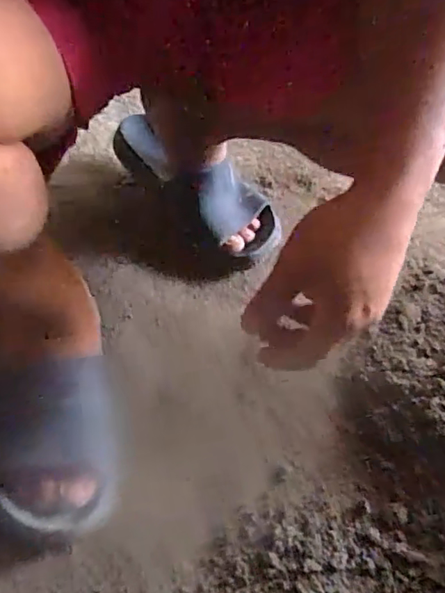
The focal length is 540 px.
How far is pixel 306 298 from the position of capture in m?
0.371

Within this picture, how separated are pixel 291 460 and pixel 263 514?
60 mm

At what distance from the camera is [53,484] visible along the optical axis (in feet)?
1.614

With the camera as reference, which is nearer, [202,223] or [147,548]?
[147,548]

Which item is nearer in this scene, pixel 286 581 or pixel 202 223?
pixel 286 581

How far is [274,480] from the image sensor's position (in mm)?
521

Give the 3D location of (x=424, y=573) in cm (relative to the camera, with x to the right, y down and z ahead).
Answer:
(17.7, 24.3, 45.2)

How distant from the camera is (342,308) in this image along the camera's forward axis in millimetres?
362

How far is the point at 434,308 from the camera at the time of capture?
633 millimetres

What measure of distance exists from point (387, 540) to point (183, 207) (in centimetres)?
43.7

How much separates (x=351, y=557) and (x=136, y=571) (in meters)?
0.189

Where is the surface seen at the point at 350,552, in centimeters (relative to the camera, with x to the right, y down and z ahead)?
(11.5, 22.9, 46.9)

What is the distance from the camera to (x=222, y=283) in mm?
670

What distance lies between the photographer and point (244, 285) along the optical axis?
68.5 cm

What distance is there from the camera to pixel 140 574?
473 mm

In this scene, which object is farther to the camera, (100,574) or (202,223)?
(202,223)

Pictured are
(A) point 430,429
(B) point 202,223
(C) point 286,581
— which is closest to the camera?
(C) point 286,581

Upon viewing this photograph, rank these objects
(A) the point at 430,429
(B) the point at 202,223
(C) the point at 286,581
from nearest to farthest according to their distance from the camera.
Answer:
1. (C) the point at 286,581
2. (A) the point at 430,429
3. (B) the point at 202,223

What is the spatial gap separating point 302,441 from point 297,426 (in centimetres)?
1.8

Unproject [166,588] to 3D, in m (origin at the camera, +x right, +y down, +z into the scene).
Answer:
(-0.047, 0.252, 0.466)

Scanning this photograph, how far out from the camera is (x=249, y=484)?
521 mm

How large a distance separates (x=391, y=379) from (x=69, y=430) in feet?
1.070

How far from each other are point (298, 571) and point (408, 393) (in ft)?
0.671
